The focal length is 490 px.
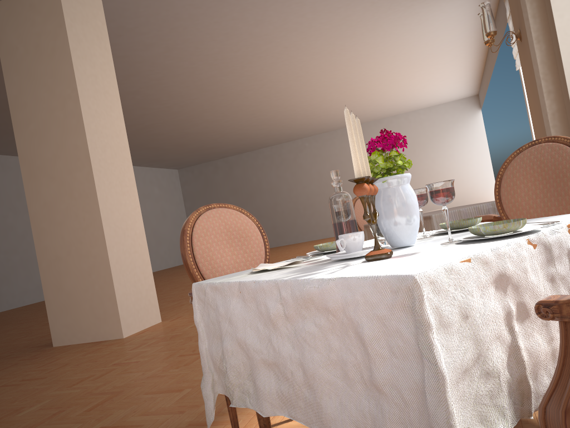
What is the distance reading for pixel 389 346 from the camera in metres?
0.81

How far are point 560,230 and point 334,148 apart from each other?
18.1 metres

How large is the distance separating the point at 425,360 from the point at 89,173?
467 cm

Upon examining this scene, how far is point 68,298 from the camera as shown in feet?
16.5

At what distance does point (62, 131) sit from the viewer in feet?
16.2

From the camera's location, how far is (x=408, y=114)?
18.0 meters

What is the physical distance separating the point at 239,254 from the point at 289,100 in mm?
11467

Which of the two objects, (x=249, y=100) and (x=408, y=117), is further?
(x=408, y=117)

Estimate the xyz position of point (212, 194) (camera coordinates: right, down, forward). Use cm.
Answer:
(-305, -106, 2073)

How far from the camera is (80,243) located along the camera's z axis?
493 cm

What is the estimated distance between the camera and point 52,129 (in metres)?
4.97

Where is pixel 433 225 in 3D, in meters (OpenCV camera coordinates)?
(0.95, 0.04, 3.14)

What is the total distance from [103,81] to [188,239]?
400 centimetres

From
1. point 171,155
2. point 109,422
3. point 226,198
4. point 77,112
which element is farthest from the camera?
point 226,198

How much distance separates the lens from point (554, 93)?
12.1 ft

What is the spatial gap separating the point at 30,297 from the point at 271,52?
9.12 meters

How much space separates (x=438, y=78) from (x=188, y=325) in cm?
1142

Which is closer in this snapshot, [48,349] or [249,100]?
[48,349]

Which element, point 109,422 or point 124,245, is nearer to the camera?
point 109,422

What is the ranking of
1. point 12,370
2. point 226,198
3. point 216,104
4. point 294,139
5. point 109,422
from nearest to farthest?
point 109,422
point 12,370
point 216,104
point 294,139
point 226,198

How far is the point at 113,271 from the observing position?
4.86 m

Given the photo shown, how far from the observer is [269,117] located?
14606 mm

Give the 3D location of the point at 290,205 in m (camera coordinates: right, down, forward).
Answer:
(0.21, -0.56, 19.63)
